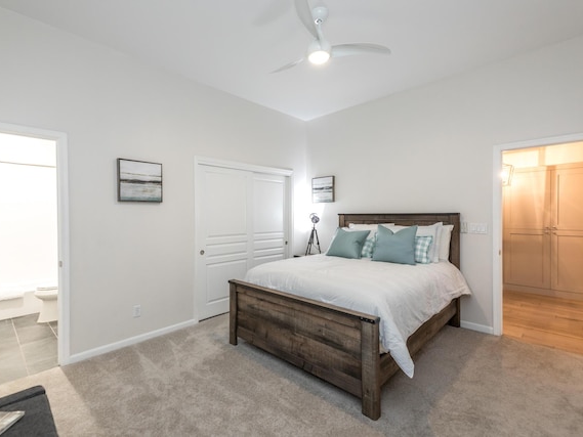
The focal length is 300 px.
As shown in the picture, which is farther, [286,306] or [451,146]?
[451,146]

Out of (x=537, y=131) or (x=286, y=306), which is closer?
(x=286, y=306)

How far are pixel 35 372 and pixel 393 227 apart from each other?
12.4 ft

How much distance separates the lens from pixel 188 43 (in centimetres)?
270

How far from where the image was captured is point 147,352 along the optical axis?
2.77 meters

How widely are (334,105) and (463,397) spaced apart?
3.68m

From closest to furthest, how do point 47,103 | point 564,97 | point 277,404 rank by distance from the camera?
point 277,404
point 47,103
point 564,97

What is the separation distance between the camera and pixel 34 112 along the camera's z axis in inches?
92.4

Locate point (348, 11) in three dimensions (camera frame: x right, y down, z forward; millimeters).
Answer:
(439, -1601, 2317)

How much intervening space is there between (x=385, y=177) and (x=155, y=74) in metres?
3.05

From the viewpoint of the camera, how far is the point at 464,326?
3.43 metres

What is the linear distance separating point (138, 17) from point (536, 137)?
12.3 ft

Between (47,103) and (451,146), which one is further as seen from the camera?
(451,146)

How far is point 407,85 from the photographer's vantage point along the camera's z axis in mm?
3686

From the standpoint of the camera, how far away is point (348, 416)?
193 centimetres

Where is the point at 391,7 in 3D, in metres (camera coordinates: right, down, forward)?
(0.76, -1.60, 2.28)

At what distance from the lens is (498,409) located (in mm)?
2005

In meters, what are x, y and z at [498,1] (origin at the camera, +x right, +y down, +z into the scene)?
(1.52, -1.60, 2.25)

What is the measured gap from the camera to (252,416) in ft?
6.31

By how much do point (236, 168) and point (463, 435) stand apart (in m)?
3.39

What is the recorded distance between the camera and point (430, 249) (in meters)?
3.20

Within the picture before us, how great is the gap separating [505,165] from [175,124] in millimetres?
4847

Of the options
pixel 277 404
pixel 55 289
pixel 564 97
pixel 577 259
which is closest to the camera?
pixel 277 404
